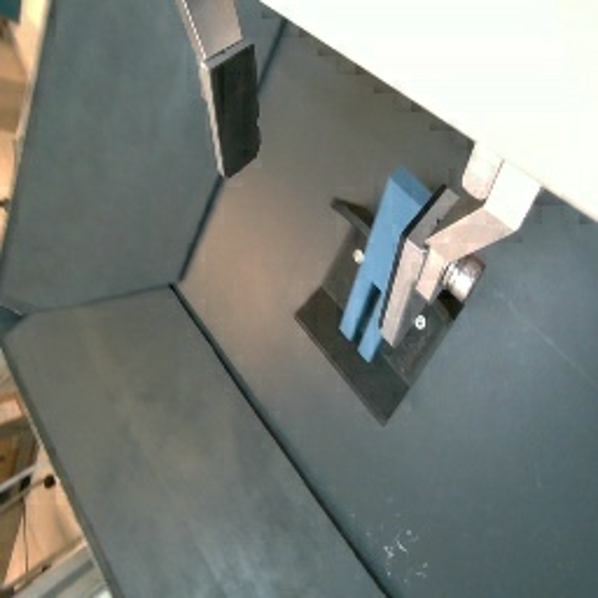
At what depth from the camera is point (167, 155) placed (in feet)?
1.428

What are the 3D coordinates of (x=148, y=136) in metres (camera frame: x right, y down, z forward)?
(-0.168, -0.143, 0.424)

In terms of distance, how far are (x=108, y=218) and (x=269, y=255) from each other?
8.32 inches

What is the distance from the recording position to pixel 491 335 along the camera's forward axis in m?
0.320

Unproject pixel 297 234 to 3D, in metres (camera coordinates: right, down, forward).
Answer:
(0.006, -0.054, 0.409)

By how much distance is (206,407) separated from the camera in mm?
450

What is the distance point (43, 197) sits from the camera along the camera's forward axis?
1.434 feet

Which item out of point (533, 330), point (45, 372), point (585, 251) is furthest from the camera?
point (45, 372)

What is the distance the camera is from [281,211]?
0.418 metres

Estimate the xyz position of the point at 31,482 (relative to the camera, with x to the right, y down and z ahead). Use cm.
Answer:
(-166.1, 87.8, 230.0)

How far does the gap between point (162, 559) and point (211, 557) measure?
0.053m

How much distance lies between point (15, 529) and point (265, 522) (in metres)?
2.782

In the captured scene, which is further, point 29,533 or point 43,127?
point 29,533

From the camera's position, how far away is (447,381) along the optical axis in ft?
1.120

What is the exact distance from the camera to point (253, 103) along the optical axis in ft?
0.504

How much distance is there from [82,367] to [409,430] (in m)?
0.403

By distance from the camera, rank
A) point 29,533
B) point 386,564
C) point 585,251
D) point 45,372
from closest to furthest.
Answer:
1. point 585,251
2. point 386,564
3. point 45,372
4. point 29,533

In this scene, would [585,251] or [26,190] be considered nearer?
[585,251]

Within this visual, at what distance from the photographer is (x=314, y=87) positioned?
1.268 ft

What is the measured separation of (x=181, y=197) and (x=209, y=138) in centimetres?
6.7

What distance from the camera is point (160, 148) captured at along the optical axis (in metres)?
0.431

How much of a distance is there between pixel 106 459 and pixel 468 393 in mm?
399
